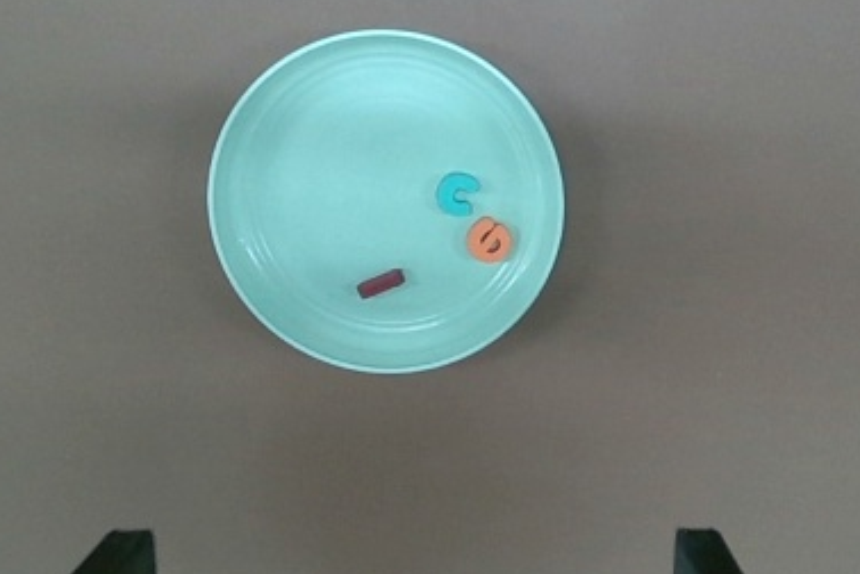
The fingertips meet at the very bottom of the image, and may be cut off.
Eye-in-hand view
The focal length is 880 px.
Does the green plate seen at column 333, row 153 lie on the left-hand or right-hand side of the gripper?
A. left
B. right
-> A
If I'm looking through this camera, how far away is the green plate?
A. 42 inches
B. 5 inches
C. 20 inches
D. 9 inches
-> C
